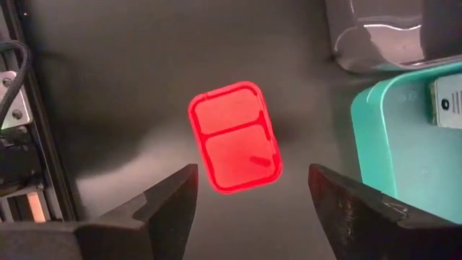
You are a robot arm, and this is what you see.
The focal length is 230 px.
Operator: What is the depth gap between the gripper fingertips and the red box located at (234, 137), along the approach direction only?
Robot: 3.9 cm
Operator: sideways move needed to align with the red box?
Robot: left: 0.9 cm
